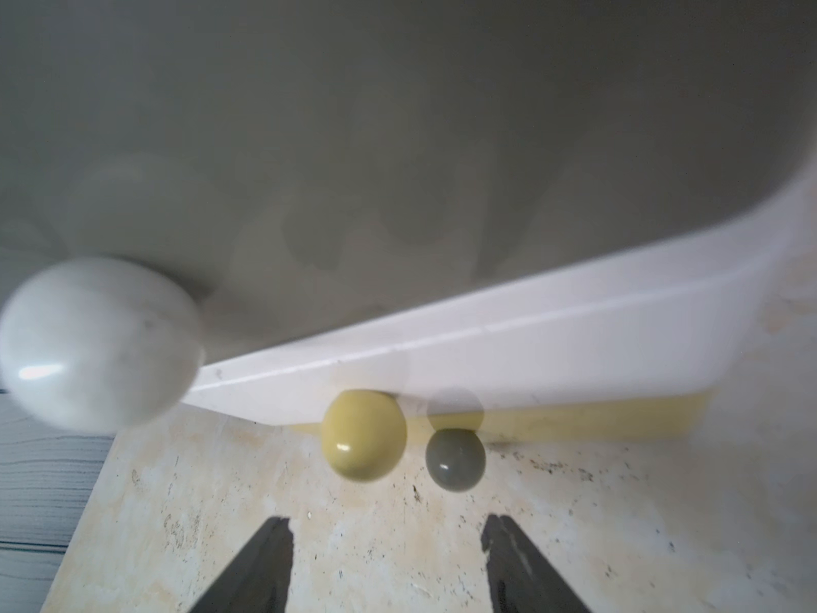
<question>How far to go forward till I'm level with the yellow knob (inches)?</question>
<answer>0.7 inches</answer>
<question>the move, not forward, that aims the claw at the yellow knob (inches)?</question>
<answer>0.3 inches to the left; 0.6 inches up</answer>
